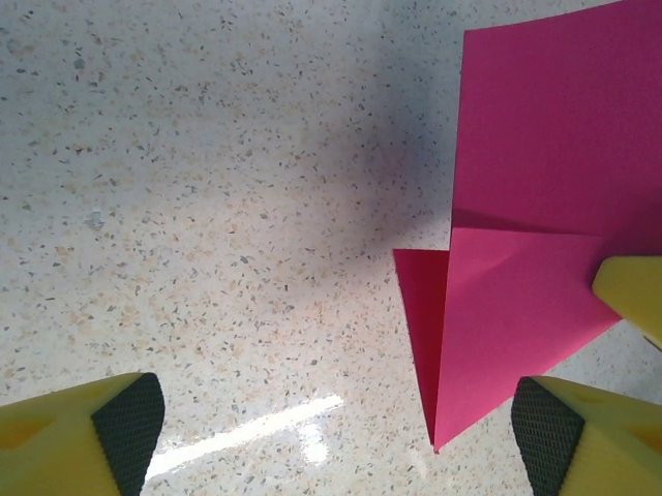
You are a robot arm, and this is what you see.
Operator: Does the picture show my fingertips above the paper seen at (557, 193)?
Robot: No.
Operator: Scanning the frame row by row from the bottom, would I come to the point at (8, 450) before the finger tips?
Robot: Yes.
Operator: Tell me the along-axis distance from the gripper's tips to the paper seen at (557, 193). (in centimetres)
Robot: Roughly 8.4 centimetres ahead of the tips.
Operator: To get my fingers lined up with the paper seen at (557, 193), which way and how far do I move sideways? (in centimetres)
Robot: Roughly 8.6 centimetres to the right.
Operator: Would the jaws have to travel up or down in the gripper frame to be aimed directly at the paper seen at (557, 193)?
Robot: It's up.
